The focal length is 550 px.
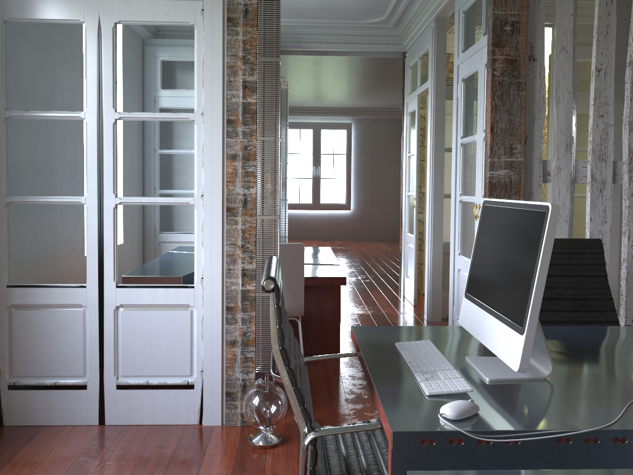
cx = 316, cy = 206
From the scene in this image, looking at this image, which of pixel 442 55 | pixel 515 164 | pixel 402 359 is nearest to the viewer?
pixel 402 359

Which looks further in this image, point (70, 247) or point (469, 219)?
point (469, 219)

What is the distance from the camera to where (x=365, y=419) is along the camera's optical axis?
9.67 ft

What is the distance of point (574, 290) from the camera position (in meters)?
2.45

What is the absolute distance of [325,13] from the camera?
219 inches

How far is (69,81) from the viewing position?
2774 millimetres

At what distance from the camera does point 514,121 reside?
8.98 ft

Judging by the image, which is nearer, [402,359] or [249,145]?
[402,359]

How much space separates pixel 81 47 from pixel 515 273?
93.7 inches

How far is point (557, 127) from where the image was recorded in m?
2.79

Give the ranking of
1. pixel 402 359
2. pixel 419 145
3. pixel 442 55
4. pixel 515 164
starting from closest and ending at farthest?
pixel 402 359 < pixel 515 164 < pixel 442 55 < pixel 419 145

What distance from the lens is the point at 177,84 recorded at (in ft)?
9.17

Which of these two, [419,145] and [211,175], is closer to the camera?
[211,175]

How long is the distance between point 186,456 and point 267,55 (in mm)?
1953

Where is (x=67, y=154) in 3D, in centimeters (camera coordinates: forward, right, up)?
(279, -127, 26)

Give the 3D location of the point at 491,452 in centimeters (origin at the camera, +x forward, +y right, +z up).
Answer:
(117, 38, -53)

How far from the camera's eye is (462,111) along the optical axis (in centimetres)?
414

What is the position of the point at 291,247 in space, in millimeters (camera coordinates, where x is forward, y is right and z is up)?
(3164, -145, -236)

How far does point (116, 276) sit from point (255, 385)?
0.91m

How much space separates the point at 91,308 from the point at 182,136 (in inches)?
39.3

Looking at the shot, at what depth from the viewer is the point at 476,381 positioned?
1461 mm

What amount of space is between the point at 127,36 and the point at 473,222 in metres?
2.53

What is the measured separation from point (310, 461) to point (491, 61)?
2.12 m
